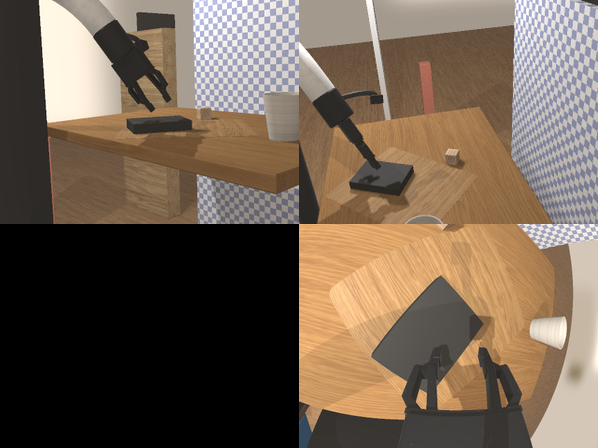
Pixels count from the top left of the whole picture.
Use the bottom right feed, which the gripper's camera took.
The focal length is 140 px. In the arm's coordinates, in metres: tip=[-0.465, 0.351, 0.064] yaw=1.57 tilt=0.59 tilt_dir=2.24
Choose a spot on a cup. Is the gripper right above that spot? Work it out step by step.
Cup: at (549, 331)
Going straight down, the gripper lands at: (447, 346)
Offset right in the image ≈ 0.255 m
Offset up in the image ≈ 0.015 m
Image right, in the arm's axes = (cos(yaw), sin(yaw)) = (cos(1.57), sin(1.57)) = (0.001, 1.000)
Image up, in the arm's axes = (-sin(yaw), cos(yaw)) = (-1.000, 0.001)
Move = offset right · image right + offset up · image up = 0.255 · (0.001, 1.000) + 0.015 · (-1.000, 0.001) = (-0.015, 0.255) m
New position = tip + move = (-0.465, 0.351) + (-0.015, 0.255) = (-0.480, 0.606) m
Distance to move = √((-0.015)² + 0.255²) = 0.255 m
Lined up (within 0.02 m)? 0.255 ≥ 0.02, so no
